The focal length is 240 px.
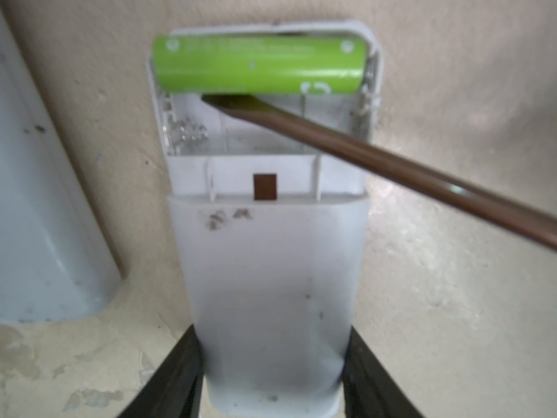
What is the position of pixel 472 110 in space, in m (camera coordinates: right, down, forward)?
(0.051, -0.024, 0.063)

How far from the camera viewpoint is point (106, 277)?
7.4cm

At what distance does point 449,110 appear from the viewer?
64 millimetres

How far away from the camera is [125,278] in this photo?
0.295 ft

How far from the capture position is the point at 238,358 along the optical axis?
0.079 m

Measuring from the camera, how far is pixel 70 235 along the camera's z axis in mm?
65

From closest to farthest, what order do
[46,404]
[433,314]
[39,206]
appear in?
[39,206] → [433,314] → [46,404]

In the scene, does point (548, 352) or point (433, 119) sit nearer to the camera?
point (433, 119)

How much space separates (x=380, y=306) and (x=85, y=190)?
11.1 cm

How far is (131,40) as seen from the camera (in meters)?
0.058

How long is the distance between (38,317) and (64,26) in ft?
0.274

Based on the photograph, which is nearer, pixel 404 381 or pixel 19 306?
pixel 19 306

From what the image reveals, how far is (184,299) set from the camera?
93mm

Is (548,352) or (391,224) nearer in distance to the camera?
(391,224)

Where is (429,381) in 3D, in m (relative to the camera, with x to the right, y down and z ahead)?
(0.067, 0.071, 0.109)

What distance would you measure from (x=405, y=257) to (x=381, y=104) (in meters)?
0.048

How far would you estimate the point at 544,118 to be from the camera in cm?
6.4

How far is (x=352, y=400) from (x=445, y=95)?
94mm

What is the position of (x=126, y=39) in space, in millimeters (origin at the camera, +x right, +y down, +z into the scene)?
(-39, -41, 58)

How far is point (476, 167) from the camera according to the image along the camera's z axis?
70mm

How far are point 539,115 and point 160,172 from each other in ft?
0.350

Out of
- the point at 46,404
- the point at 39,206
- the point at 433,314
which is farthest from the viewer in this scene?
the point at 46,404

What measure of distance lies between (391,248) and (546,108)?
0.052 m
